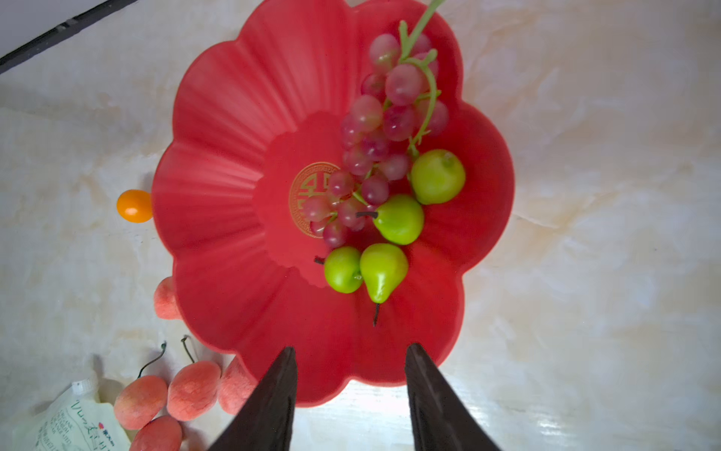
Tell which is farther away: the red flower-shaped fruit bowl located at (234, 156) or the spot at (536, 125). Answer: The farther one is the red flower-shaped fruit bowl located at (234, 156).
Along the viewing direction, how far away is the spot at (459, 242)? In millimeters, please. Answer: Its depth is about 143 mm.
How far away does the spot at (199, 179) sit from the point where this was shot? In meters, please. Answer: It's roughly 0.215 m from the lens.
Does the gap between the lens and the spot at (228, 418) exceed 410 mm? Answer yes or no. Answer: no
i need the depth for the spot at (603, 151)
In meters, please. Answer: It's about 0.154 m away.
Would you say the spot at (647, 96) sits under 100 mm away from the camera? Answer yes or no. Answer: no
